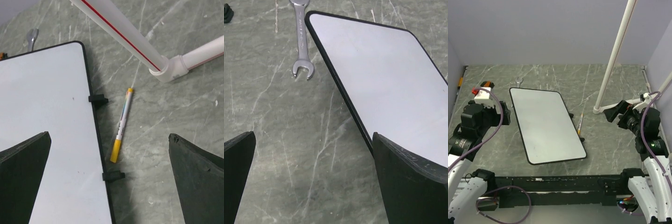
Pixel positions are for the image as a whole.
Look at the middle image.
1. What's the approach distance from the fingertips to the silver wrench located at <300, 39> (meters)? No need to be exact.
Roughly 0.31 meters.
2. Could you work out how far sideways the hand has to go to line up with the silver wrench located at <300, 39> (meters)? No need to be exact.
I'd say 0.04 meters left.
